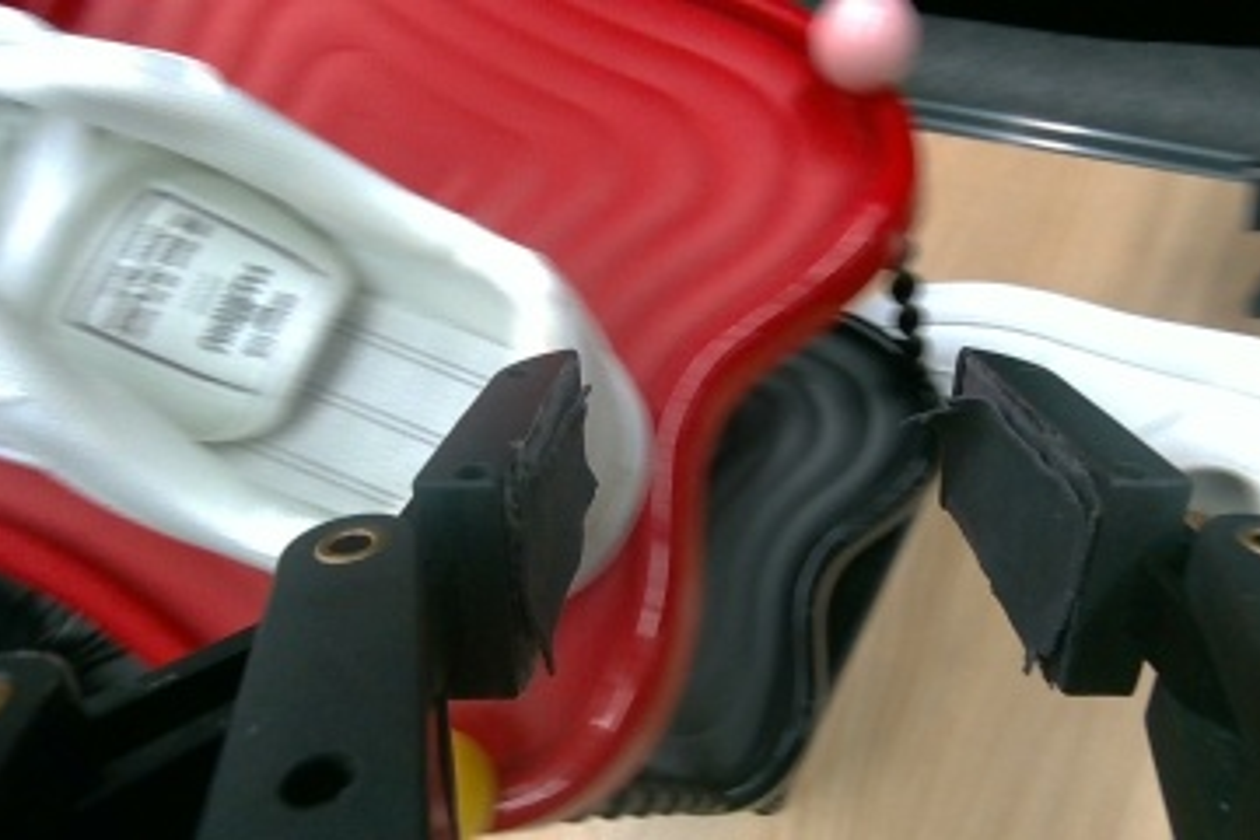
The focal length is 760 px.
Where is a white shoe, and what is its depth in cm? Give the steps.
Location: (253, 323)
Edges: (182, 538), (349, 160)
Span in the image = sqrt((349 - 182)**2 + (538 - 160)**2) = 413 px
True span ~ 9.2 cm
Depth = focal length * true span / span in the image = 760 * 9.2 / 413 = 16.9 cm
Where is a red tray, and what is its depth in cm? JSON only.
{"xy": [635, 131], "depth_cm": 25.3}
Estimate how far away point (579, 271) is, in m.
0.242
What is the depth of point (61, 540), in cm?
20.0
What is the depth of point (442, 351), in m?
0.195
